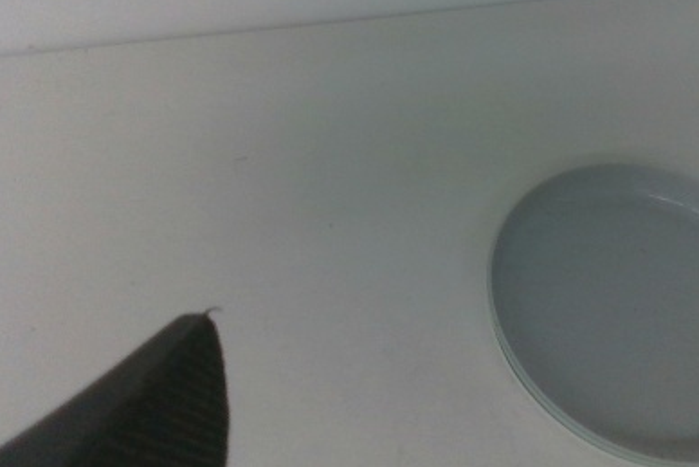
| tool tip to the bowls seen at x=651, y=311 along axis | 0.317m |
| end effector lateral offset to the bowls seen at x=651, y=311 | Right by 0.117m |
